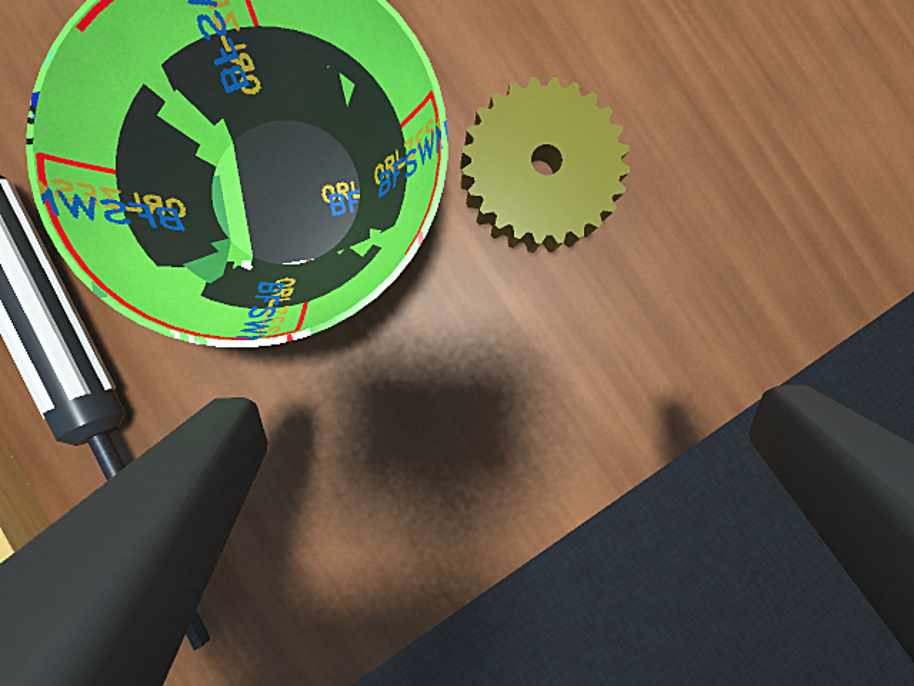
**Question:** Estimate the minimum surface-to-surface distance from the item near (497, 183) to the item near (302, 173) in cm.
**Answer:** about 1.8cm

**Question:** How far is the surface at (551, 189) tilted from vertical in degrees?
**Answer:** about 90 degrees

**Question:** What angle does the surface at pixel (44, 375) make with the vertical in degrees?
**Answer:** about 83 degrees

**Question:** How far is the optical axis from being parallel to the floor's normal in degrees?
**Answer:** about 3 degrees

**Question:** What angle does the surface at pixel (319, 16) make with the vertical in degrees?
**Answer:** about 34 degrees

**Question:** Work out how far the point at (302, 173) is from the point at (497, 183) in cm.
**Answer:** about 5.7cm

